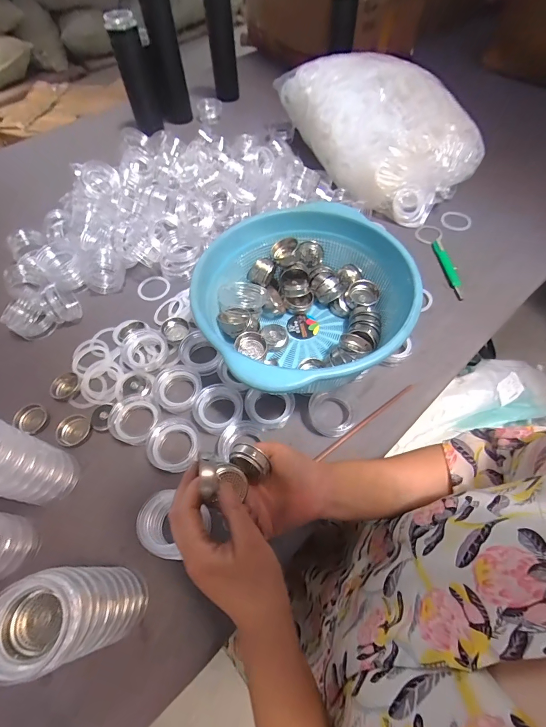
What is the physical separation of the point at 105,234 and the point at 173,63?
1.931ft

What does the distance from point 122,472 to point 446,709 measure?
0.403m

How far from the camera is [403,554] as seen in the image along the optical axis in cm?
28.0

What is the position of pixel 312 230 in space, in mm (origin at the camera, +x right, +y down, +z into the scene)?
(60, -202, 519)

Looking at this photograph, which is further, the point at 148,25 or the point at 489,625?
the point at 148,25

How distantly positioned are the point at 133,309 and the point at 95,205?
0.227 m

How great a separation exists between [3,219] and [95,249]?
2.106ft

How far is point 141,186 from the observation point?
73.0cm

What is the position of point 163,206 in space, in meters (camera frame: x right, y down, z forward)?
(-0.229, -0.332, 0.717)

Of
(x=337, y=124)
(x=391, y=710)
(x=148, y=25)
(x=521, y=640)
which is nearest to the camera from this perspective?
(x=521, y=640)

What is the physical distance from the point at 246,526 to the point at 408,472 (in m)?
0.171

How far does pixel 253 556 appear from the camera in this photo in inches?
10.11

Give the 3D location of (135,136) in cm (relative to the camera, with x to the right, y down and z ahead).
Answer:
(-31.4, -51.9, 77.7)

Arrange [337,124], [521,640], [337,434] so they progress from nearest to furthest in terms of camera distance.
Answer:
[521,640]
[337,434]
[337,124]

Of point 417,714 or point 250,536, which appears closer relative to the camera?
point 417,714

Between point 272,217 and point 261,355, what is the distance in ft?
0.683

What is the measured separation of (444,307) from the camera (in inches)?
23.12

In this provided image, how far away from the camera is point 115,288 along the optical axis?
24.57 inches

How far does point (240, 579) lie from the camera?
0.809ft

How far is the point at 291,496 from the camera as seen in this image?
1.097 feet

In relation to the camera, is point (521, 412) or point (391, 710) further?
point (521, 412)

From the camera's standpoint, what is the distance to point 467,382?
0.825 meters

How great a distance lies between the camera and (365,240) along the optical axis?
19.38 inches
